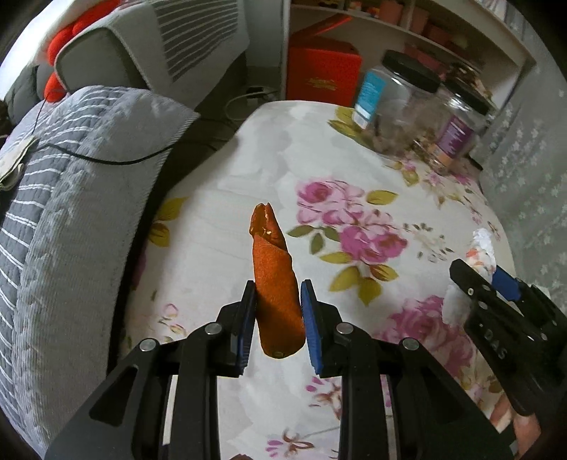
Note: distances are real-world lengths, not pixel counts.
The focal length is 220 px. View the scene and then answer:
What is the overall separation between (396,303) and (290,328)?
0.172 meters

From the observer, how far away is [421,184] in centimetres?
28.3

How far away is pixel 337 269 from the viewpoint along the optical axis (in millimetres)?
226

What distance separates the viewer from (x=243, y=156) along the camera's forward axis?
0.307m

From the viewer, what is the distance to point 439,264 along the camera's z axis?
0.756 ft

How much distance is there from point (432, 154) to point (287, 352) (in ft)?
1.261

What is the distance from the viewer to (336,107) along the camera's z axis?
0.352 metres

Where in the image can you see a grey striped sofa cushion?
[71,195]

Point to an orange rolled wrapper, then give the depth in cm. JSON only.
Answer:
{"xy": [275, 276], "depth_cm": 11.0}

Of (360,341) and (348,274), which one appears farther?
(348,274)

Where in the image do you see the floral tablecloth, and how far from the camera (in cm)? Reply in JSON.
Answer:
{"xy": [255, 156], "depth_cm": 30.2}

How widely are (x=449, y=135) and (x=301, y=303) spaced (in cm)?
35.1

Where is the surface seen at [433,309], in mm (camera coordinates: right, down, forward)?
(186, 92, 205)

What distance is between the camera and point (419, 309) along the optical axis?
0.206 metres

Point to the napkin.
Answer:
(483, 248)

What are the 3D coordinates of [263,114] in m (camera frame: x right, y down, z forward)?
(-0.029, -0.216, 0.350)

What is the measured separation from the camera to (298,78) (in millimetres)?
646

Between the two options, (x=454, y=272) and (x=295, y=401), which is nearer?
(x=454, y=272)

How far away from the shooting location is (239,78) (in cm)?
75.2

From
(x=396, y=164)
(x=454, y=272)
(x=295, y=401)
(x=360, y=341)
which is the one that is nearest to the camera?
(x=360, y=341)

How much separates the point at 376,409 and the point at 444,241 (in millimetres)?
295
